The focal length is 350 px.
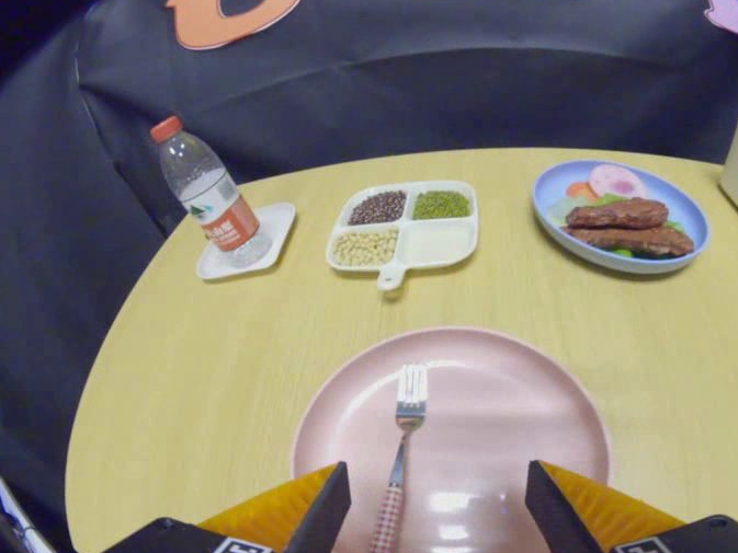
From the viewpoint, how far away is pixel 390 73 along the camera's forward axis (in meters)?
0.535

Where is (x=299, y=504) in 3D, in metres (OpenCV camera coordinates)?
(-0.030, 0.090, 0.099)

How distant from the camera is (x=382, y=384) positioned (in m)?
0.256

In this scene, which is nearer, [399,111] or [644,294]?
[644,294]

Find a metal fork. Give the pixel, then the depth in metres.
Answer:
[397, 465], 0.198 metres

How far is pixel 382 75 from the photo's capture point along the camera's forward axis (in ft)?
1.770

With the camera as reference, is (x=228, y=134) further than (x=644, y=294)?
Yes

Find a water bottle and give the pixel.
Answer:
[206, 194]

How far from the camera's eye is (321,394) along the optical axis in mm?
242

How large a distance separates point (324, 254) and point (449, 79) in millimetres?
431

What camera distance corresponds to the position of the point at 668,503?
0.121 m

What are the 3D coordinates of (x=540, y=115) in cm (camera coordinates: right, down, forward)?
(29.2, -35.9, 53.7)

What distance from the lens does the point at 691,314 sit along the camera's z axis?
0.721 feet

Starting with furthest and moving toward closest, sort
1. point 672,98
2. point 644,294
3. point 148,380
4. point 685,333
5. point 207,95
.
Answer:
point 207,95 → point 672,98 → point 148,380 → point 644,294 → point 685,333

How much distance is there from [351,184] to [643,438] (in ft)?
1.691

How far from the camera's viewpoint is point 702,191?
0.334 m

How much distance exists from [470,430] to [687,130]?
783 millimetres

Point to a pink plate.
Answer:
(529, 411)

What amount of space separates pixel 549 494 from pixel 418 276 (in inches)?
10.60

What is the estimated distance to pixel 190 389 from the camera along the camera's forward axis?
0.321 m
